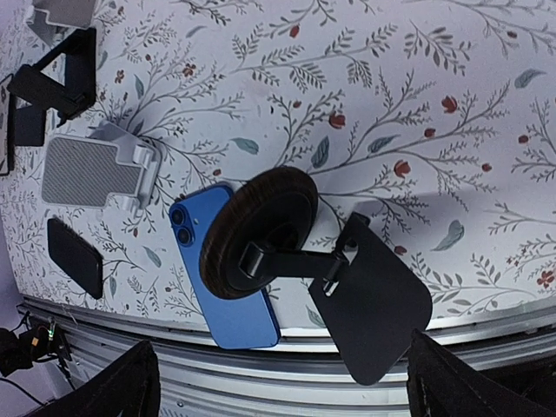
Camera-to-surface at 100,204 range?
approx. 0.241 meters
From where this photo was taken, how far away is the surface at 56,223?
approx. 0.353 meters
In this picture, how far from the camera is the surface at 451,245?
approx. 0.182 meters
